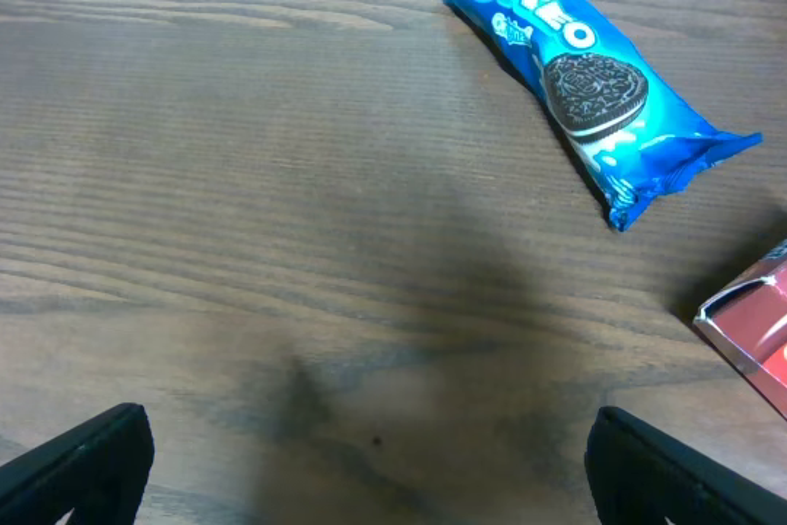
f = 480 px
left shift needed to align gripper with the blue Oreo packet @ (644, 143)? no
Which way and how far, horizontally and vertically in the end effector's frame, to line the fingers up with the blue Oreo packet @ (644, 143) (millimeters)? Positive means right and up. 109, 34
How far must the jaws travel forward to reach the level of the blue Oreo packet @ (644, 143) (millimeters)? 113
